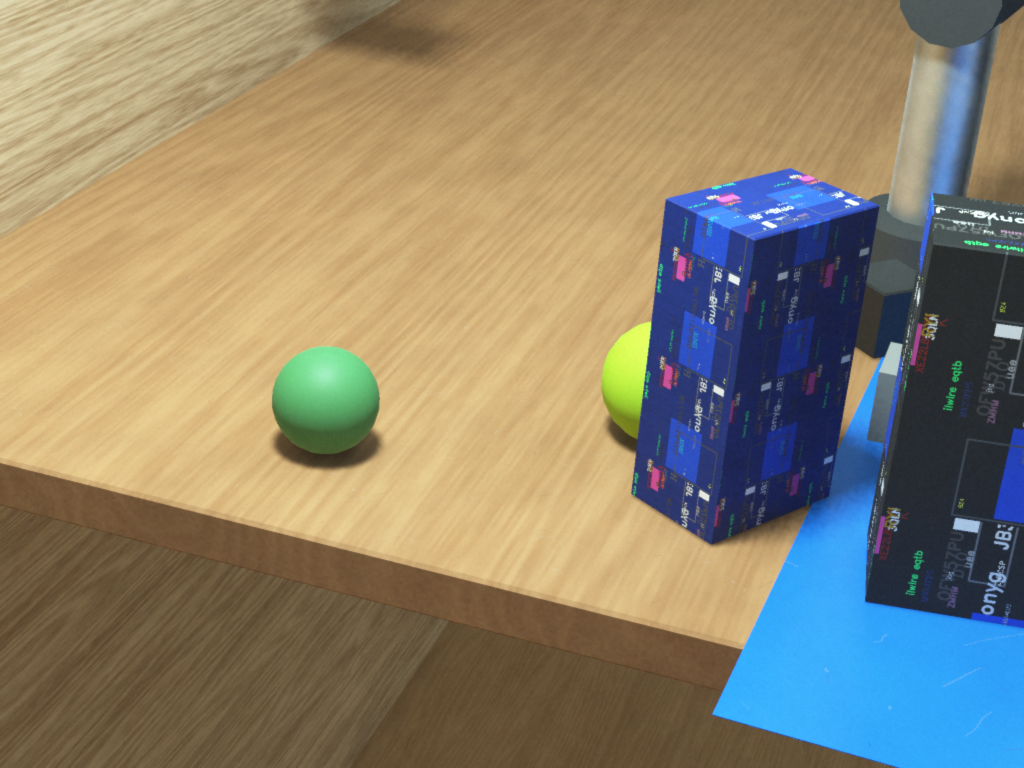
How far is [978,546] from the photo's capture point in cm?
85.4

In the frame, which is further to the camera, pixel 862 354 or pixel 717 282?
pixel 862 354

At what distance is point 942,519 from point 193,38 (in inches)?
30.93

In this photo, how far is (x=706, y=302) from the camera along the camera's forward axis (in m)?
0.876

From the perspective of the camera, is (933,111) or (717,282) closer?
(717,282)

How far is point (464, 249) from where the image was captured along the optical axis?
4.072 feet

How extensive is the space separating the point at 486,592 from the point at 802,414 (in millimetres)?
188

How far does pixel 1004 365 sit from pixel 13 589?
0.788 m

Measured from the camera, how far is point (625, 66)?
1656 mm

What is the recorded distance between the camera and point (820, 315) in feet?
2.944

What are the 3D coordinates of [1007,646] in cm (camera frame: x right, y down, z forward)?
(23.5, 12.4, 85.4)

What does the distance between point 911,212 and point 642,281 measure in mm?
197

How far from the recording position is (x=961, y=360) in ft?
2.673

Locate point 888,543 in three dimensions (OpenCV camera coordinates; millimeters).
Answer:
(180, 76, 862)

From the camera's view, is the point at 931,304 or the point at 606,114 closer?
the point at 931,304

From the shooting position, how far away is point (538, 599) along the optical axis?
2.844 feet

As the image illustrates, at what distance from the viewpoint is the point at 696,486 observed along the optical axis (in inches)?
35.96
